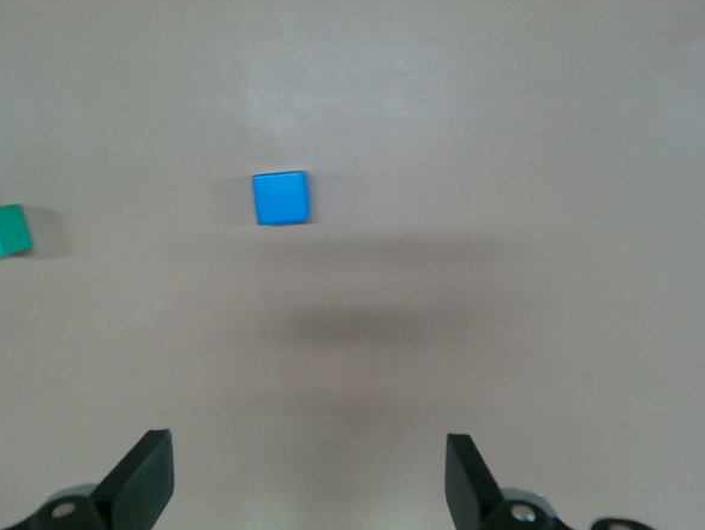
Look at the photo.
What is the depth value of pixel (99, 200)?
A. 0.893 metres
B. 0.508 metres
B. 0.508 metres
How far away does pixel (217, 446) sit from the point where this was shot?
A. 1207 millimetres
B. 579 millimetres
B. 579 millimetres
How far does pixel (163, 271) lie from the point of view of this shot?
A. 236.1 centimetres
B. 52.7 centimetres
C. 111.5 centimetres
B. 52.7 centimetres
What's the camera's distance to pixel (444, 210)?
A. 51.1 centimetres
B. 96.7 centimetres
A. 51.1 centimetres
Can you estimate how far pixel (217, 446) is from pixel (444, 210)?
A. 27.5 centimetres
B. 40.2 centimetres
B. 40.2 centimetres
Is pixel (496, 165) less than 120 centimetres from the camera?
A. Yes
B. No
A. Yes
